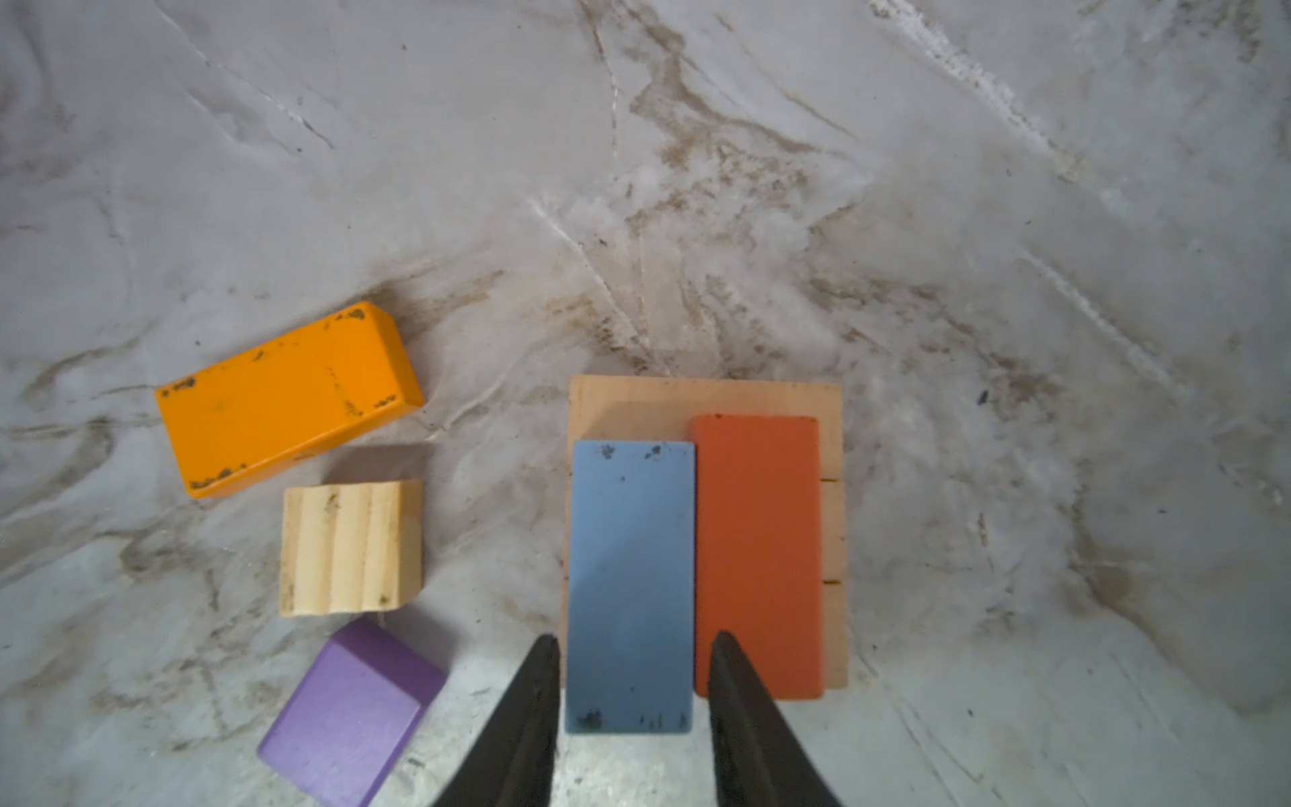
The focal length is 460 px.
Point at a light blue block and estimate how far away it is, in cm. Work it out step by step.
Pixel: (629, 654)
Endpoints: (569, 586), (694, 587)
Apparent span = sqrt((694 - 569)^2 + (587 - 586)^2) = 125 px
True span: about 2.8 cm
Distance = focal length * true span / apparent span = 460 * 2.8 / 125 = 10.3 cm
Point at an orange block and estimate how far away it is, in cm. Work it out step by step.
Pixel: (284, 401)
Endpoints: (264, 344), (312, 456)
Apparent span = sqrt((312 - 264)^2 + (456 - 344)^2) = 122 px
True span: about 3.0 cm
Distance = focal length * true span / apparent span = 460 * 3.0 / 122 = 11.3 cm
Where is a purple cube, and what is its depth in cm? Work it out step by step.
Pixel: (338, 735)
Endpoints: (300, 682), (402, 749)
Apparent span = sqrt((402 - 300)^2 + (749 - 682)^2) = 122 px
True span: about 2.9 cm
Distance = focal length * true span / apparent span = 460 * 2.9 / 122 = 10.9 cm
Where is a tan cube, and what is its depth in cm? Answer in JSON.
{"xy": [351, 528], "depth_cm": 11.5}
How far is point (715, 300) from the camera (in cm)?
14.1
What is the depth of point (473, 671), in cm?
12.6
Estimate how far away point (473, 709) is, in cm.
12.5
